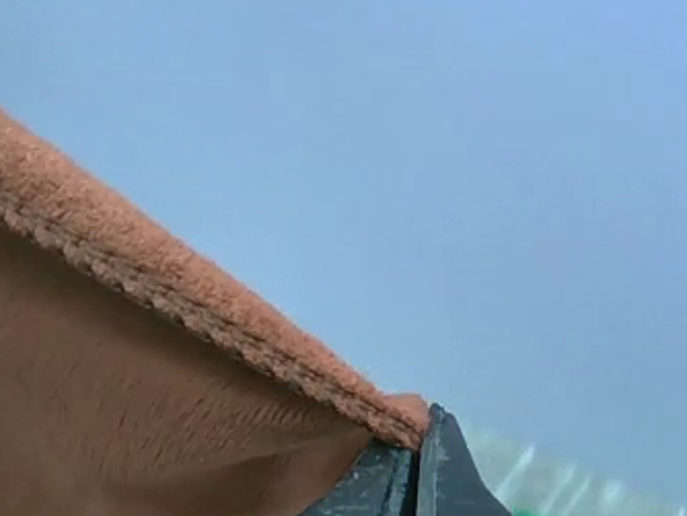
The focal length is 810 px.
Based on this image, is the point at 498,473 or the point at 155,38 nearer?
the point at 155,38

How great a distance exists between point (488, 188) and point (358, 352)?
0.235 meters

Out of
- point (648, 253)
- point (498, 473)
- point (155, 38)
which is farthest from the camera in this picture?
point (498, 473)

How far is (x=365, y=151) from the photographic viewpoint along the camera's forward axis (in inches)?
26.55

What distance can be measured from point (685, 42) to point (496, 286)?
258 millimetres

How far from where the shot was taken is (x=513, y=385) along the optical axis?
753mm

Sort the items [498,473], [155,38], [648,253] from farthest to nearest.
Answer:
[498,473], [155,38], [648,253]

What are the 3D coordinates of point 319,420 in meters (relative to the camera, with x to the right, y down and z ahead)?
(-0.004, 0.027, 0.135)

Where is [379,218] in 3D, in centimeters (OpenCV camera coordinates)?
(3.3, -3.3, 70.6)

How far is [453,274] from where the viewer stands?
27.90 inches

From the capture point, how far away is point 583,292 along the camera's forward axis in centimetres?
67.0

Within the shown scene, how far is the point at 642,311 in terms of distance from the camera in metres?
0.657

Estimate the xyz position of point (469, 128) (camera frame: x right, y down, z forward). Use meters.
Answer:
(0.099, -0.099, 0.628)

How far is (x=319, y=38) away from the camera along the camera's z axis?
636 millimetres

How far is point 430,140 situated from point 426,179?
0.115ft

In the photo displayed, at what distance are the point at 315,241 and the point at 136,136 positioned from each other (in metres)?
0.181

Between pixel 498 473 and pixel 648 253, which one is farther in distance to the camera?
pixel 498 473

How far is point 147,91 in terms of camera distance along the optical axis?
72.3cm

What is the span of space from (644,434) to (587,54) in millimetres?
369

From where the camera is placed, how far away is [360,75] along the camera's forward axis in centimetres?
63.9

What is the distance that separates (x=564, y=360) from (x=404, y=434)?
626mm

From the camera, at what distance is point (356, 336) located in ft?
2.589
